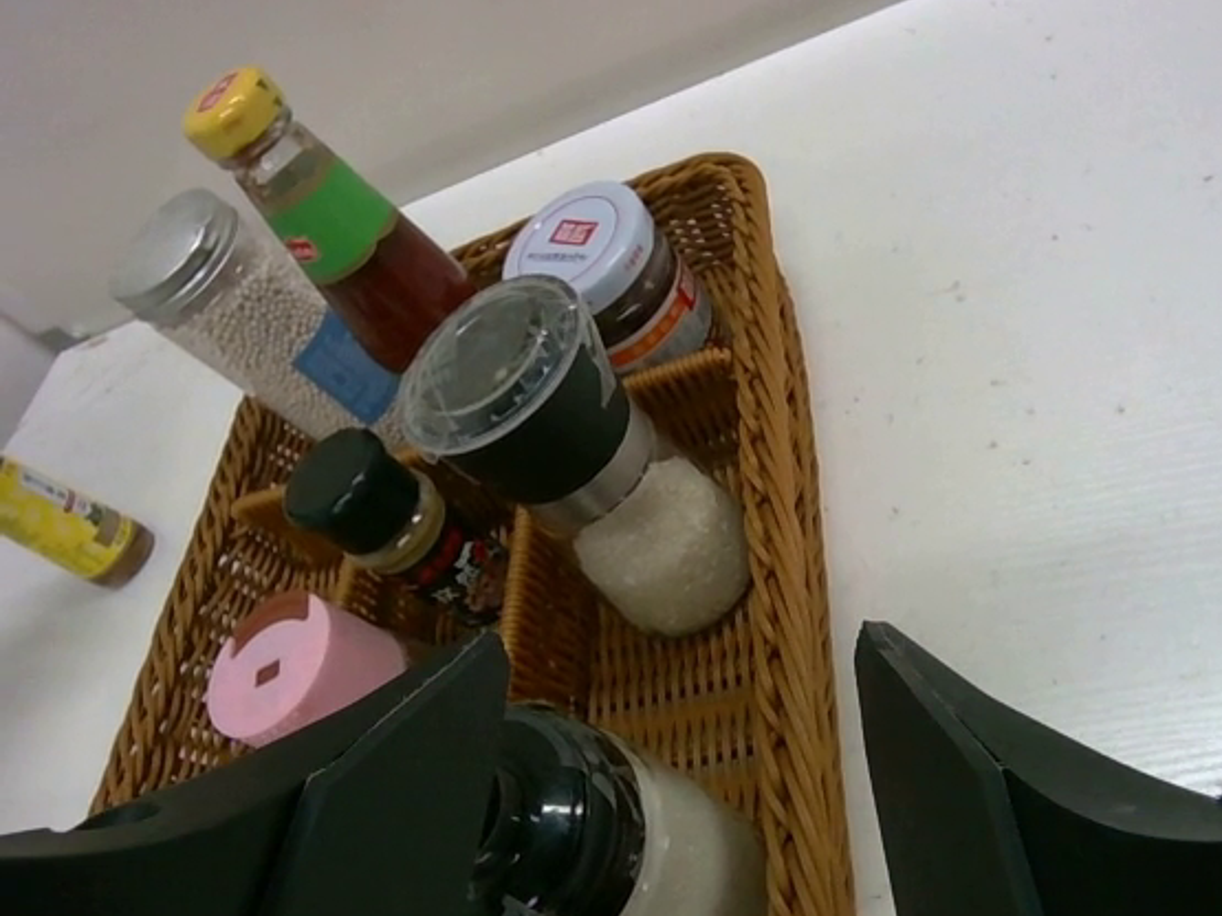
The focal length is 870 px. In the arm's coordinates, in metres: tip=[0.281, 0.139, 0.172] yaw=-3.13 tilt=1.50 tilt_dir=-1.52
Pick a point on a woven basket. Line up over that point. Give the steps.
Woven basket: pixel (732, 701)
Where the gripper would land: (909, 861)
Offset right in the picture ~ -0.051 m
Offset up in the picture ~ 0.058 m
Picture right, in the arm's axes = (cos(yaw), sin(yaw)) = (cos(-3.13), sin(-3.13)) = (-1.000, -0.012)
Picture up, in the arm's axes = (-sin(yaw), cos(yaw)) = (0.012, -1.000)
Move = offset right * picture right + offset up * picture up = -0.051 * (-1.000, -0.012) + 0.058 * (0.012, -1.000) = (0.052, -0.057) m
New position = tip + move = (0.281, 0.139) + (0.052, -0.057) = (0.333, 0.082) m
Distance to move = sqrt(0.052**2 + (-0.057)**2) = 0.077 m
Lined up before the move (within 0.02 m)? 0.077 >= 0.02, so no
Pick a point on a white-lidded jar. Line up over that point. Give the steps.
White-lidded jar: pixel (595, 238)
Where the gripper would land: (909, 861)
Offset right in the picture ~ -0.058 m
Offset up in the picture ~ 0.199 m
Picture right, in the arm's axes = (cos(yaw), sin(yaw)) = (cos(-3.13), sin(-3.13)) = (-1.000, -0.012)
Picture up, in the arm's axes = (-sin(yaw), cos(yaw)) = (0.012, -1.000)
Move = offset right * picture right + offset up * picture up = -0.058 * (-1.000, -0.012) + 0.199 * (0.012, -1.000) = (0.060, -0.198) m
New position = tip + move = (0.281, 0.139) + (0.060, -0.198) = (0.341, -0.059) m
Distance to move = sqrt(0.060**2 + (-0.198)**2) = 0.207 m
Lined up before the move (within 0.02 m)? 0.207 >= 0.02, so no
